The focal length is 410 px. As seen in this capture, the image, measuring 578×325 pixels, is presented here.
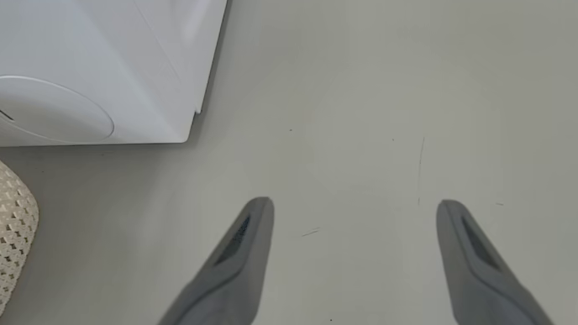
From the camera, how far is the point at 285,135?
0.42 metres

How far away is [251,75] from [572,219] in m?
0.35

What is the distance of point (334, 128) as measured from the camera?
41.3cm

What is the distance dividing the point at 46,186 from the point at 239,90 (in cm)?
21.6

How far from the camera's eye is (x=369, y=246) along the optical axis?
1.129 feet

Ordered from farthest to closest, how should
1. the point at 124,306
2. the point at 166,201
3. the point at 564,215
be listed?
the point at 166,201
the point at 124,306
the point at 564,215

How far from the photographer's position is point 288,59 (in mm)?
474

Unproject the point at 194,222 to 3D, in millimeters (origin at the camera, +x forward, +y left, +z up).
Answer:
(390, 84, -54)

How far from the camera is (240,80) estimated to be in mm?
470

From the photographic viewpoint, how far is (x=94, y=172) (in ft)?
1.46

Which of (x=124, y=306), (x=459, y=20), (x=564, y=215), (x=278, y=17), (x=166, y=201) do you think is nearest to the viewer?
(x=564, y=215)

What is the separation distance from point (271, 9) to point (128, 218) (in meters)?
0.30

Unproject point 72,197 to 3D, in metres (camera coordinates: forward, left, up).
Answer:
(0.434, 0.210, -0.034)

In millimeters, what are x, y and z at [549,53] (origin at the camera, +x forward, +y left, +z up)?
(411, -282, 118)

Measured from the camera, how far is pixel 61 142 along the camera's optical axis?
1.399 feet

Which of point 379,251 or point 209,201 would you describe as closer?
point 379,251

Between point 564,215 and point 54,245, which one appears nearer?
point 564,215

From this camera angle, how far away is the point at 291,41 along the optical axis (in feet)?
1.60

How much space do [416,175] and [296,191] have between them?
0.11m

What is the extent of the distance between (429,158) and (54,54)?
1.033 feet

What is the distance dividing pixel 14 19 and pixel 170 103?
0.434 feet

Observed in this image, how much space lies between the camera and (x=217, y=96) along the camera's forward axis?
0.46m

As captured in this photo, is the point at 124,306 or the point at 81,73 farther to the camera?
the point at 124,306
